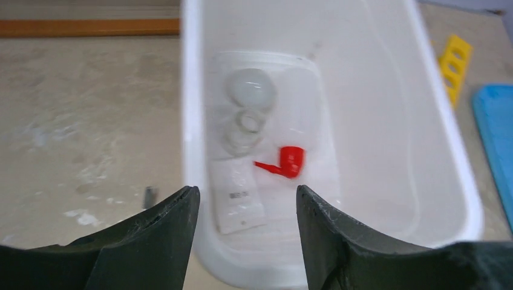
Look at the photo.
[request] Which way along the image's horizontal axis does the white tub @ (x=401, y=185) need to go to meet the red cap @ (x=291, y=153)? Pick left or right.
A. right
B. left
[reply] B
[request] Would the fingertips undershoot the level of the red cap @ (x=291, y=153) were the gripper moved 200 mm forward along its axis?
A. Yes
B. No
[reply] B
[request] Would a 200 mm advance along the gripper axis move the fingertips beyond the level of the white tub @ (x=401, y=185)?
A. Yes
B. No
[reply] A
